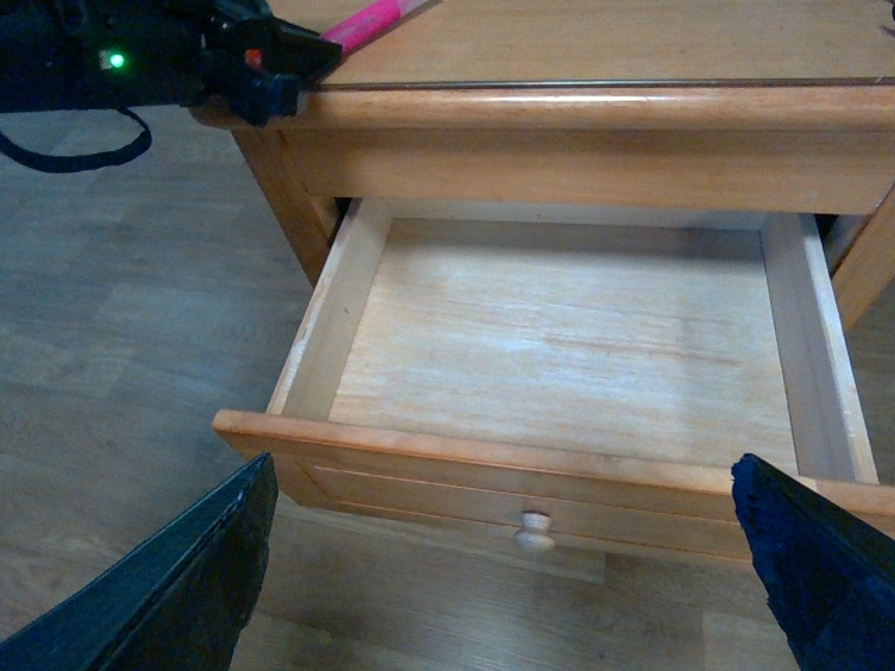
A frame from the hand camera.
How far ahead of the fingertips is the pink marker @ (x=367, y=24), measured along the gripper's pointing direction? Round it.
Approx. 13 in.
The drawer @ (x=491, y=463) — how far ahead of the fingertips along the approach axis? Round it.
Approx. 6 in.
Identify whether the pink marker @ (x=367, y=24) is left or right of the gripper in the image.
Left.
